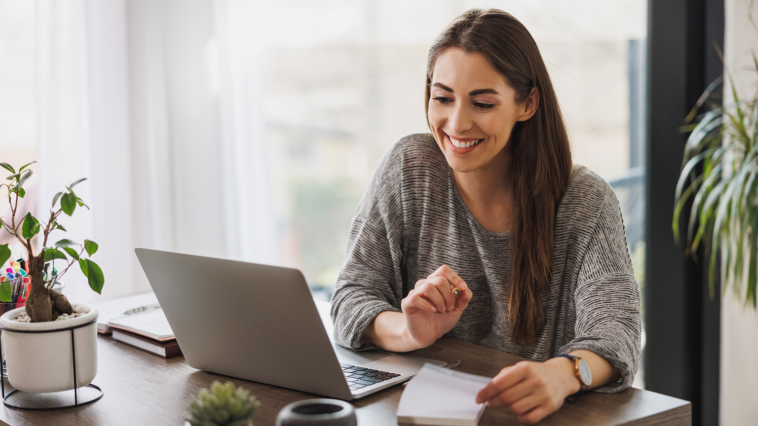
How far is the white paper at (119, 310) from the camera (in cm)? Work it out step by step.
Edges: (97, 318), (158, 305)
Physical span ≈ 13.9 cm
Apparent span = √((158 - 97)² + (318 - 305)²) = 62 px
Focal length ≈ 650 px
Distance = focal length × physical span / apparent span = 650 × 13.9 / 62 = 145.7 cm
